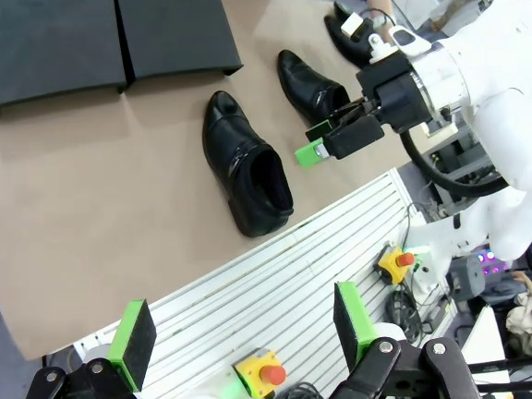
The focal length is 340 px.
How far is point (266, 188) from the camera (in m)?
0.539
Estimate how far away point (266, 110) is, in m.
0.671
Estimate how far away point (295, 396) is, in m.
0.634
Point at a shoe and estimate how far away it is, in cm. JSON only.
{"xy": [247, 166], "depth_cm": 50.8}
